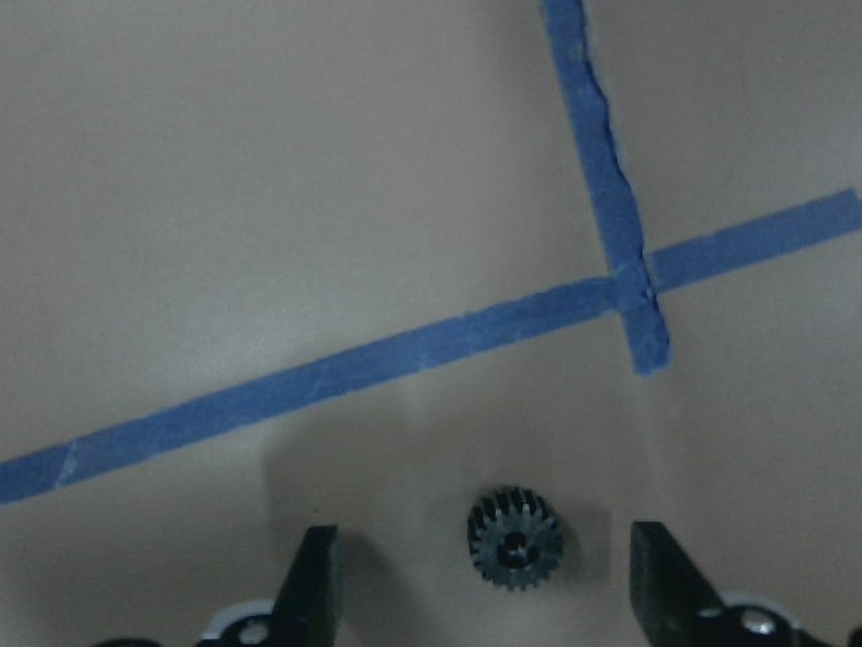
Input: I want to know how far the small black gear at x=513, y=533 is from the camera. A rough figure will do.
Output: 15 cm.
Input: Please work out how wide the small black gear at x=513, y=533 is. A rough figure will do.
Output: 2 cm.
